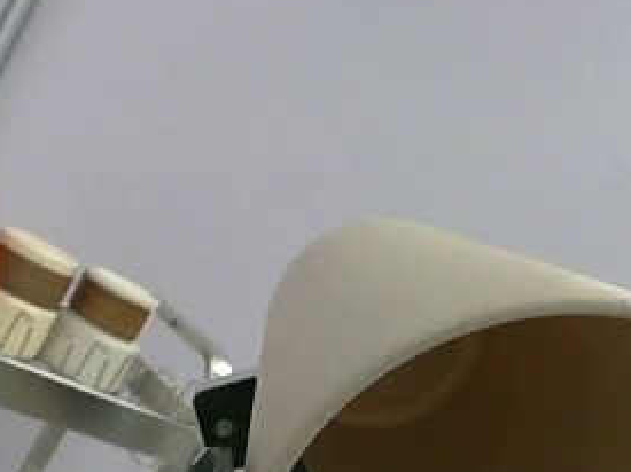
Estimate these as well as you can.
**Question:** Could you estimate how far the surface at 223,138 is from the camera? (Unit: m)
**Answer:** Around 0.896 metres.

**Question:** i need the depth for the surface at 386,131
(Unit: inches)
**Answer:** Around 34.4 inches.

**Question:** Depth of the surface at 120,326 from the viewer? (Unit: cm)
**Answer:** Around 70.2 centimetres.

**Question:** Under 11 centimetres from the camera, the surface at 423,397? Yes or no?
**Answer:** No.

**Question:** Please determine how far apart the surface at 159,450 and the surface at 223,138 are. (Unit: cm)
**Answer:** Around 37.1 centimetres.

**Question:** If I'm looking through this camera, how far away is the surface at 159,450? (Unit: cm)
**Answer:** Around 61.8 centimetres.

